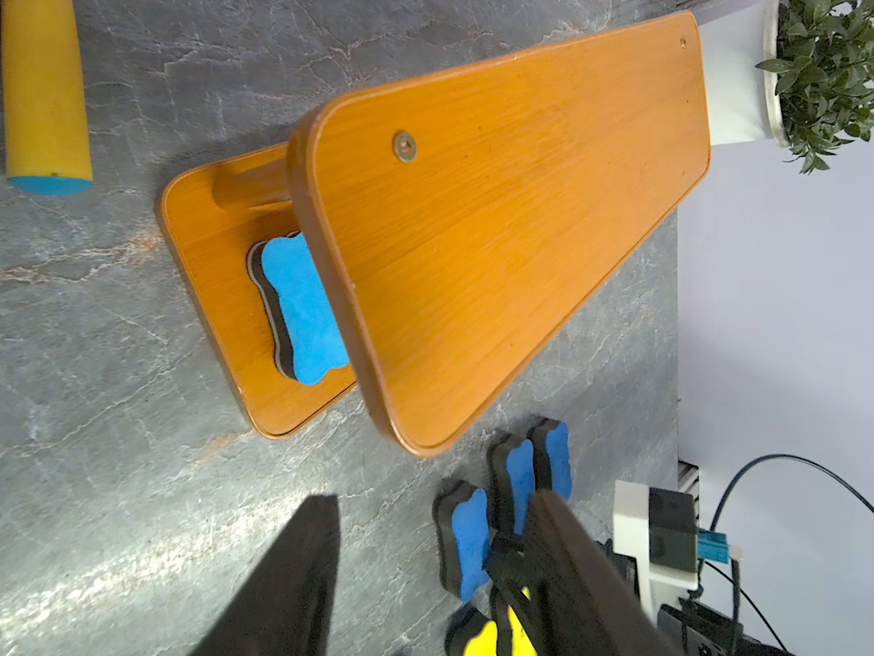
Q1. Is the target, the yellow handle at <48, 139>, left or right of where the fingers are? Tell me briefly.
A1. Relative to my fingers, the yellow handle at <48, 139> is on my left.

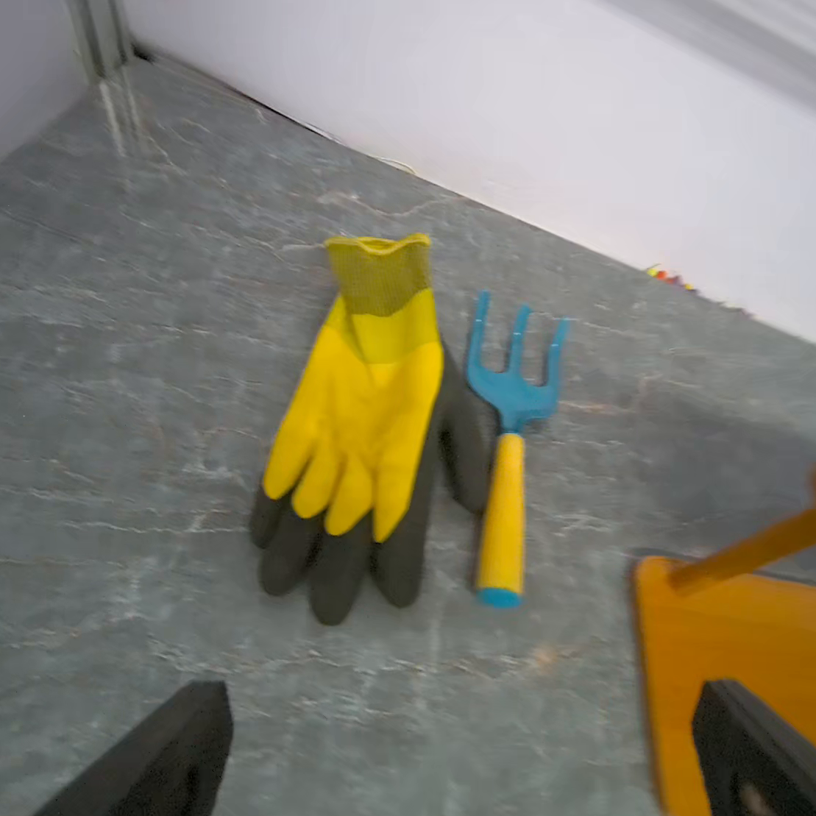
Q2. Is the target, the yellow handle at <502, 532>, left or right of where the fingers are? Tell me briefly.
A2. Relative to my fingers, the yellow handle at <502, 532> is on my right.

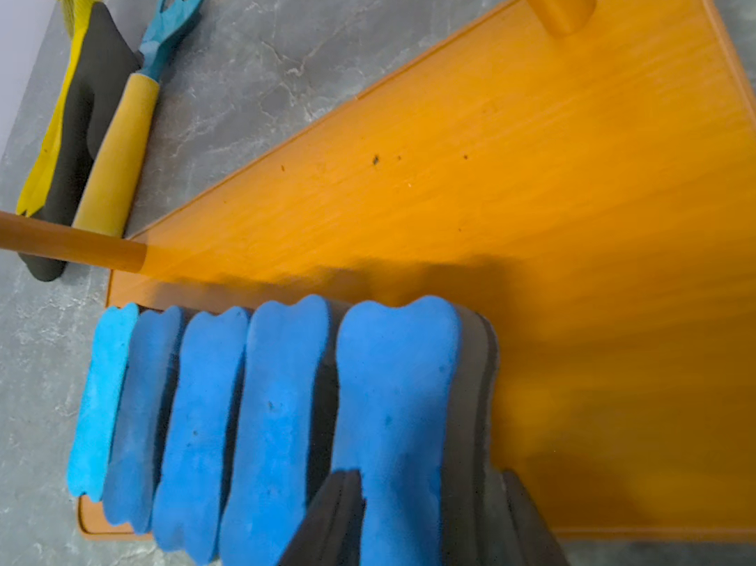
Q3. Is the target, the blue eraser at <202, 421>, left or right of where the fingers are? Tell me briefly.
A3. Relative to my fingers, the blue eraser at <202, 421> is on my left.

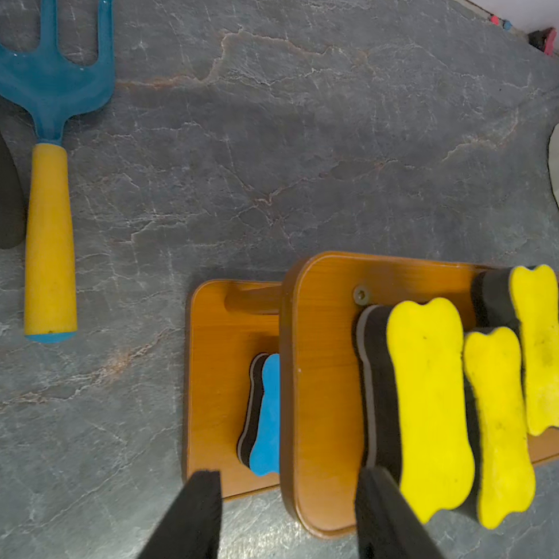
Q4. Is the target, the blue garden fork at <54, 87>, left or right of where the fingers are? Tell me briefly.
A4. Relative to my fingers, the blue garden fork at <54, 87> is on my left.

